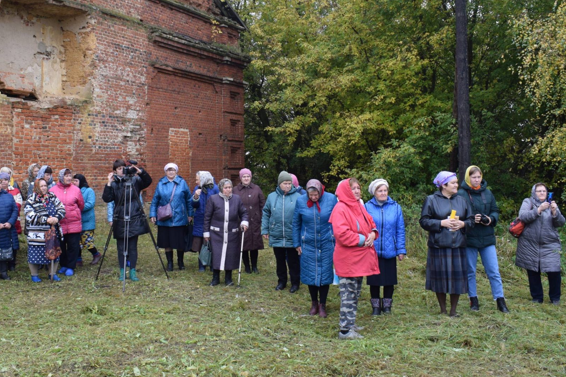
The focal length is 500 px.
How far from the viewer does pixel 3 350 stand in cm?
473

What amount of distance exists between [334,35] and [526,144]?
685 centimetres

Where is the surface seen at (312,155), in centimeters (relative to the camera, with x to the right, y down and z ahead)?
(103, -120, 1801)

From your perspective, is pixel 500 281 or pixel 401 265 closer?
pixel 500 281

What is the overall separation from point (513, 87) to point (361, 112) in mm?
4644

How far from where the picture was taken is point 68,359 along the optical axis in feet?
15.1

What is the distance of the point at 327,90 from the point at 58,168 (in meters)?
8.72

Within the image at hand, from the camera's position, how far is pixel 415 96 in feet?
52.1

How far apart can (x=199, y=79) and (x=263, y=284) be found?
979cm

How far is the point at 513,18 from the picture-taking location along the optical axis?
39.4 feet

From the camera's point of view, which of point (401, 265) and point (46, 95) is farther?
point (46, 95)

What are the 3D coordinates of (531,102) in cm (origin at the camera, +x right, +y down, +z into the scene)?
(621, -217, 1311)

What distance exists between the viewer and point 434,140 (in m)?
15.3

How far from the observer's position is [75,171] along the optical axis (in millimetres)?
12129

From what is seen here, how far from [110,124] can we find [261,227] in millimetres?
6878

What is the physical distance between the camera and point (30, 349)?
4.78 metres

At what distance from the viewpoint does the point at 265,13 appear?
2133 centimetres

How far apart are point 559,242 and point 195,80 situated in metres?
12.0

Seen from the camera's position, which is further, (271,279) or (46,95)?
(46,95)

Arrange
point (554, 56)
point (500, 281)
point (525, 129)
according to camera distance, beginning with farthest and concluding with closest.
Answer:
point (525, 129) > point (554, 56) > point (500, 281)

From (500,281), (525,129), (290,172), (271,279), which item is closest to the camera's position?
(500,281)

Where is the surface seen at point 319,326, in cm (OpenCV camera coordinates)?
(40, 157, 592)

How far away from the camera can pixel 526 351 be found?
514 cm
